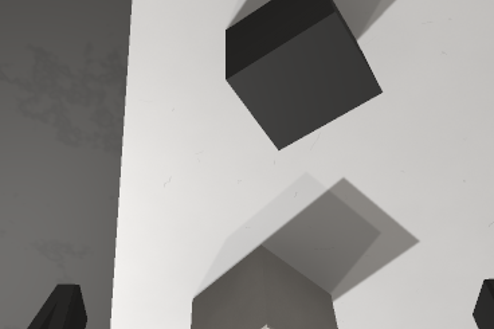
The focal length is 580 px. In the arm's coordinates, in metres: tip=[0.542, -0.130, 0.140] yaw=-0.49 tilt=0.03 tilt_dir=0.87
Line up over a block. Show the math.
Block: at (297, 63)
Where the gripper would land: (258, 100)
Error right in the picture ≈ 0.013 m
Error up in the picture ≈ 0.014 m
Picture right, in the arm's axes = (cos(yaw), sin(yaw)) = (cos(-0.49), sin(-0.49)) = (0.882, -0.471)
Picture up, in the arm's axes = (-sin(yaw), cos(yaw)) = (0.471, 0.882)
Move = error right × picture right + error up × picture up = 0.013 × (0.882, -0.471) + 0.014 × (0.471, 0.882) = (0.018, 0.006) m
Goal = tip + move = (0.542, -0.130) + (0.018, 0.006) = (0.560, -0.124) m
Distance to move = √(0.018² + 0.006²) = 0.019 m
Lined up before the move (within 0.02 m)? 0.019 < 0.02, so yes
